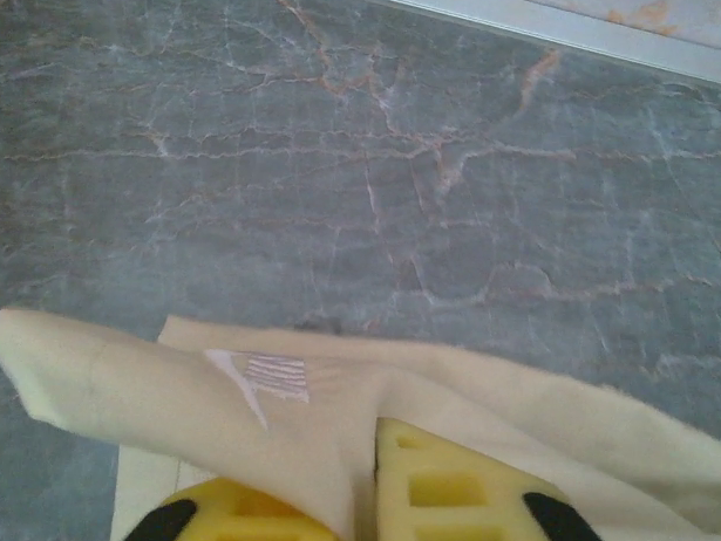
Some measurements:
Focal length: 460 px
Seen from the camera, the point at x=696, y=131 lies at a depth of 246 mm.
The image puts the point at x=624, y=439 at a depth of 198 mm.
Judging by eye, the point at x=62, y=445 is 190 mm from the camera.
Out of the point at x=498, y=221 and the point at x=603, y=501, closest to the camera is the point at x=603, y=501.
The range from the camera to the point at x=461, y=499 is 71 mm.
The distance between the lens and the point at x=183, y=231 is 209 mm.
